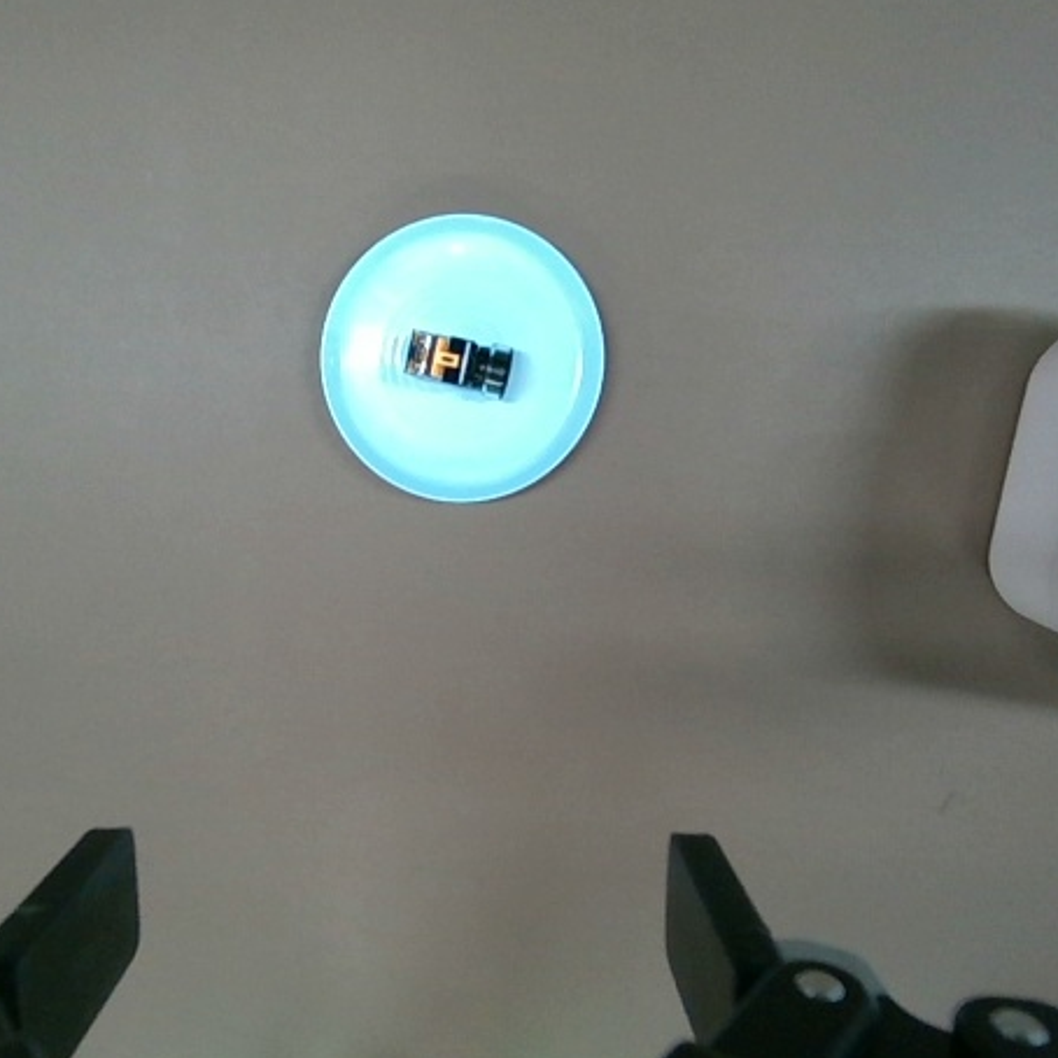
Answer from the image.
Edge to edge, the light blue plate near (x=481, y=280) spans 18.4 cm.
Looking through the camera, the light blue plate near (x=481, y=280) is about 59.5 cm away.
